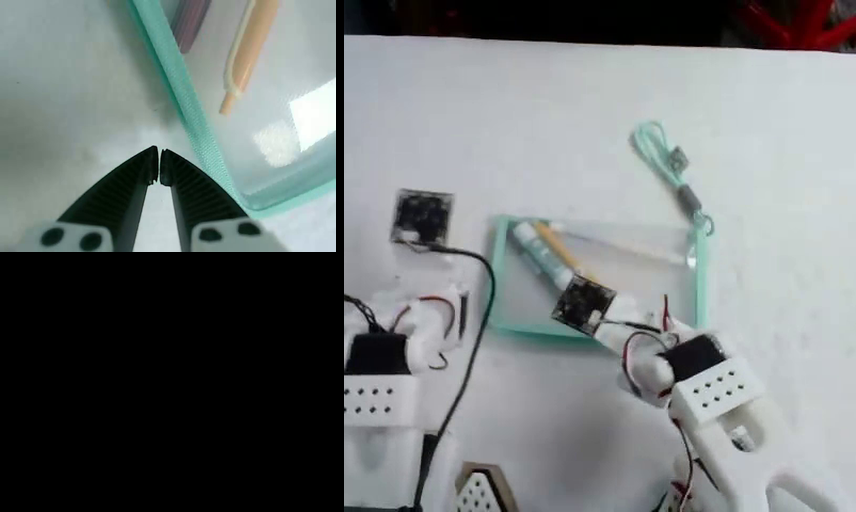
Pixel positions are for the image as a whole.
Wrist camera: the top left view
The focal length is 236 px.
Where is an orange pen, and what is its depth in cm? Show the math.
Position in the image: (252, 42)
Edge pixels: (230, 49), (256, 59)
Apparent size = √((256 - 230)² + (59 - 49)²) = 28 px
Actual size ≈ 1.9 cm
Distance from the camera = focal length × actual size / apparent size = 236 × 1.9 / 28 = 16.0 cm
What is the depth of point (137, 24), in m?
0.143
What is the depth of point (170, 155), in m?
0.127
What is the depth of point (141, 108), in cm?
15.5
